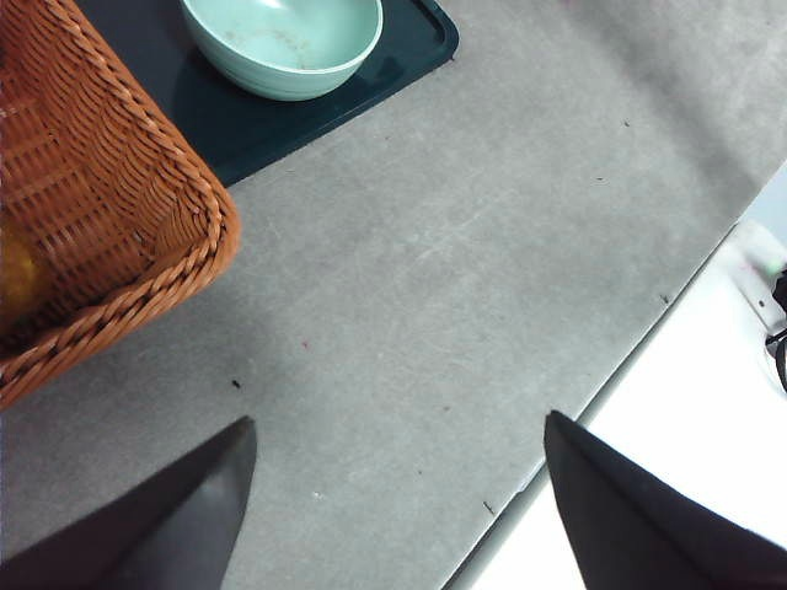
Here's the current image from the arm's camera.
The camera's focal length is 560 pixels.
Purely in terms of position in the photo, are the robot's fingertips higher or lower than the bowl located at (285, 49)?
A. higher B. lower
B
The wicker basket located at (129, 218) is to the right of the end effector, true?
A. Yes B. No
B
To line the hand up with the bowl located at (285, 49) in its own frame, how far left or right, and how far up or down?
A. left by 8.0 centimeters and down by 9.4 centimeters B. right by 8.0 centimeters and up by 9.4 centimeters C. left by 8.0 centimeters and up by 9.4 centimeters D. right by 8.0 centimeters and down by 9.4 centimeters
C
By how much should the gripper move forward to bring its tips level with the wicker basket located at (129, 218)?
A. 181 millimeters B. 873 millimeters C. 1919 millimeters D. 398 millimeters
A
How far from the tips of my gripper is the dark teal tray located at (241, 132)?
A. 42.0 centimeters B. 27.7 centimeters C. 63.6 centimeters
B
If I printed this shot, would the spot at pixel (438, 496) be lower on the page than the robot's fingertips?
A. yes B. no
A
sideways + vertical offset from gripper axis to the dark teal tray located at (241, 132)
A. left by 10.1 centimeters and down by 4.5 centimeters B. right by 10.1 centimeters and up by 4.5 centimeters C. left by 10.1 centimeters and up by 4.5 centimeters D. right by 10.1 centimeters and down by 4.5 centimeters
C
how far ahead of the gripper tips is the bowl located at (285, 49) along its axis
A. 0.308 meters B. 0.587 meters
A
